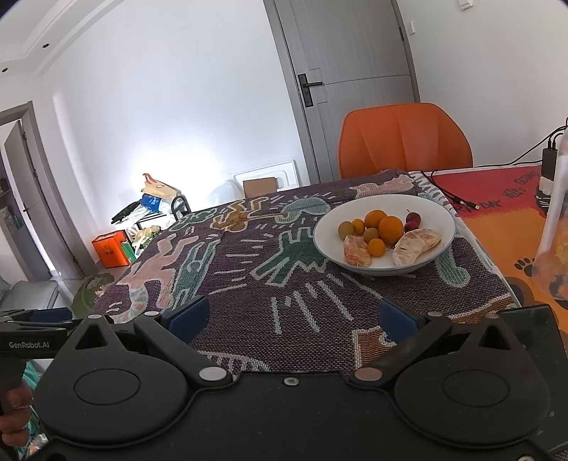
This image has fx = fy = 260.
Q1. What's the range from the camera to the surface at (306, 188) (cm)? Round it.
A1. 67 centimeters

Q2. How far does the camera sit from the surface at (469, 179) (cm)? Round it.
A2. 51 centimeters

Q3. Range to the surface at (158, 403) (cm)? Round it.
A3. 4 centimeters

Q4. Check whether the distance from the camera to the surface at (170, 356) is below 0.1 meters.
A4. Yes

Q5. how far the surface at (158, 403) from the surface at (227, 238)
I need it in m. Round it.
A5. 0.48 meters

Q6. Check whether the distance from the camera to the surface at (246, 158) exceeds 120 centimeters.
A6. Yes

